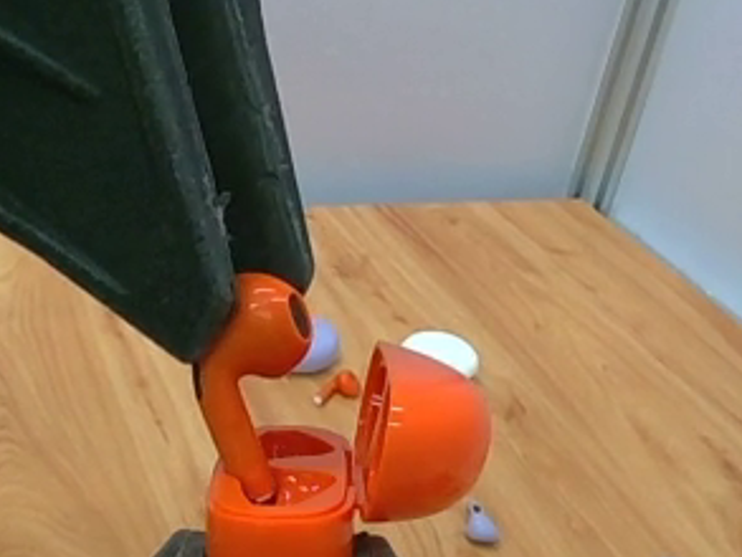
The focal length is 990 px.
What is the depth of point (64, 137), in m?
0.129
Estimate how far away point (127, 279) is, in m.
0.134
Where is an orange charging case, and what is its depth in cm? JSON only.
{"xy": [284, 550], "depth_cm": 12.7}
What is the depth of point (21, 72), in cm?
12.8
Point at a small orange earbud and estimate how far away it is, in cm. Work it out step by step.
Location: (267, 335)
Opposite edges: (226, 472), (270, 277)
Size in the image = √((270 - 226)² + (472 - 277)²) = 200 px
Real size ≈ 2.7 cm
Depth = focal length · real size / size in the image = 990 · 2.7 / 200 = 13.4 cm
